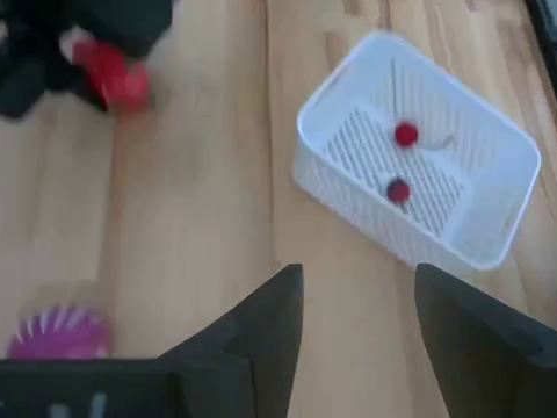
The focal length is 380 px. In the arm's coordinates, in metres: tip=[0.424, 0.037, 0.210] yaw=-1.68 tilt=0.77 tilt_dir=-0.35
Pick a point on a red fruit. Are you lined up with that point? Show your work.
Red fruit: pixel (405, 134)
Spot straight below the gripper: (279, 331)
Error right in the image: about 0.117 m
Error up in the image: about 0.198 m
Image right, in the arm's axes = (cos(yaw), sin(yaw)) = (cos(-1.68), sin(-1.68)) = (-0.109, -0.994)
Image up, in the arm's axes = (-sin(yaw), cos(yaw)) = (0.994, -0.109)
Move = error right * image right + error up * image up = 0.117 * (-0.109, -0.994) + 0.198 * (0.994, -0.109) = (0.184, -0.138) m
New position = tip + move = (0.424, 0.037) + (0.184, -0.138) = (0.608, -0.101) m
Distance to move = sqrt(0.184^2 + (-0.138)^2) = 0.230 m
Lined up (within 0.02 m)? 0.230 >= 0.02, so no
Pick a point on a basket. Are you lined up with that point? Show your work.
Basket: pixel (469, 167)
Spot straight below the gripper: (279, 331)
Error right in the image: about 0.191 m
Error up in the image: about 0.171 m
Image right, in the arm's axes = (cos(yaw), sin(yaw)) = (cos(-1.68), sin(-1.68)) = (-0.109, -0.994)
Image up, in the arm's axes = (-sin(yaw), cos(yaw)) = (0.994, -0.109)
Move = error right * image right + error up * image up = 0.191 * (-0.109, -0.994) + 0.171 * (0.994, -0.109) = (0.149, -0.208) m
New position = tip + move = (0.424, 0.037) + (0.149, -0.208) = (0.573, -0.171) m
Distance to move = sqrt(0.149^2 + (-0.208)^2) = 0.256 m
Lined up (within 0.02 m)? 0.256 >= 0.02, so no
